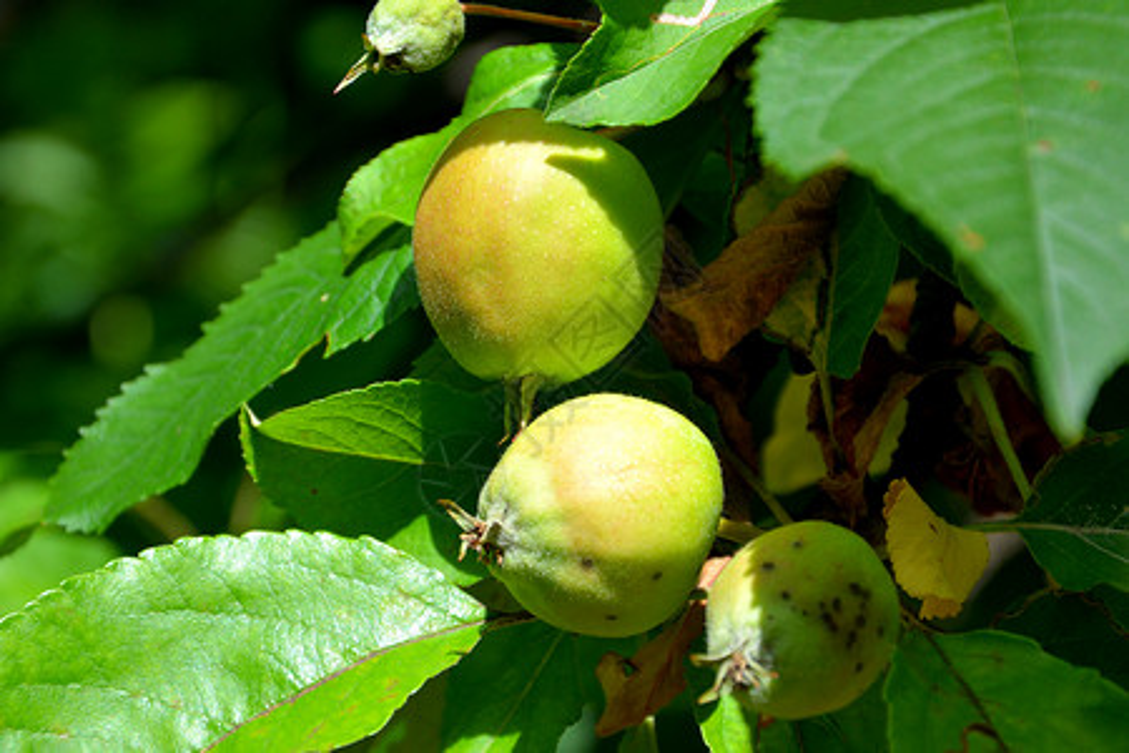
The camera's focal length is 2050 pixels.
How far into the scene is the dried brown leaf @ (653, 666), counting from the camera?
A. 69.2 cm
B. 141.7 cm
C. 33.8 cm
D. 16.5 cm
C. 33.8 cm
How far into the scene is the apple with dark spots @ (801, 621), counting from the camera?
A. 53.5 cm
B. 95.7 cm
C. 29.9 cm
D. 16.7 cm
C. 29.9 cm
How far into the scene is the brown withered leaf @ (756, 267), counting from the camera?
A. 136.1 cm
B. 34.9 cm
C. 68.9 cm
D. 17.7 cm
B. 34.9 cm
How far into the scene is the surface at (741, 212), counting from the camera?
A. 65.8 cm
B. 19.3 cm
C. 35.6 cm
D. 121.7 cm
C. 35.6 cm
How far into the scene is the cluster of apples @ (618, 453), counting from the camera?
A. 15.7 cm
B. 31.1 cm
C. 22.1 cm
B. 31.1 cm
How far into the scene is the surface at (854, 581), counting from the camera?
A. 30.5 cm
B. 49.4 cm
A. 30.5 cm
